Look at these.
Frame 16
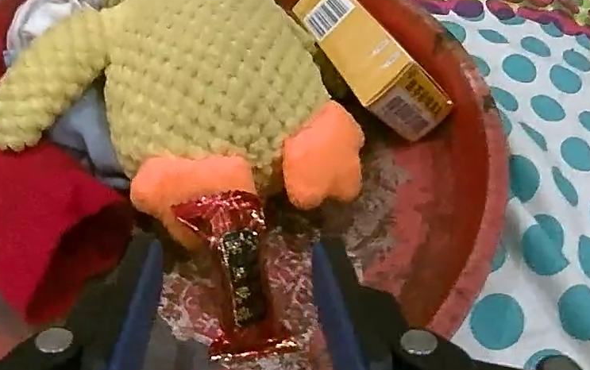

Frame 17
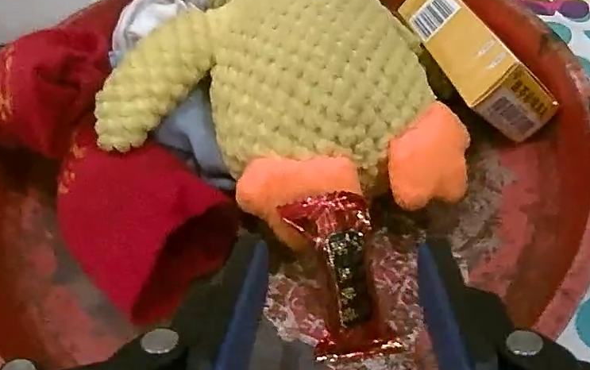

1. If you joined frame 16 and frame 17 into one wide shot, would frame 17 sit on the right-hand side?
no
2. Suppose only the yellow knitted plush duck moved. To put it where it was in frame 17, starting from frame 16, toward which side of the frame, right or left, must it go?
right
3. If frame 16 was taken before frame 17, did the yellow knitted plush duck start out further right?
no
